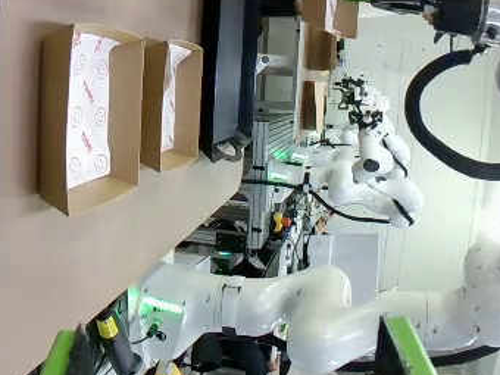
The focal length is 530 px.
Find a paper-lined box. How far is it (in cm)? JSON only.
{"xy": [91, 62], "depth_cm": 45.3}
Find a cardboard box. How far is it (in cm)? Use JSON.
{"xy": [184, 153], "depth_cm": 71.2}
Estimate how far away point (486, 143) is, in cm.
452.8
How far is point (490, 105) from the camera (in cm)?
443.5
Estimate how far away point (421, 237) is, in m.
4.341
